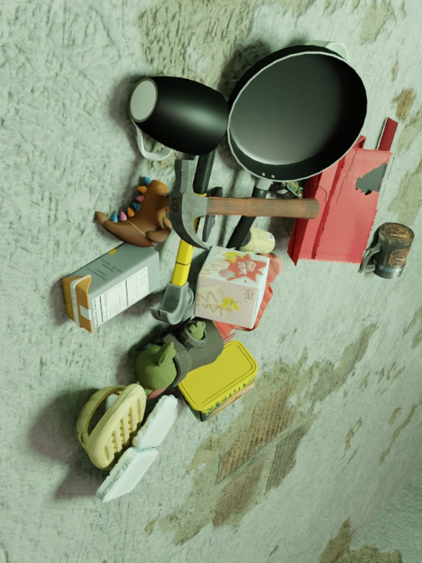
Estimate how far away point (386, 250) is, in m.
1.607
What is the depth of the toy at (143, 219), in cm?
91.3
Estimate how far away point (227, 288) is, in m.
1.059
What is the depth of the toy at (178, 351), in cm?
110.6
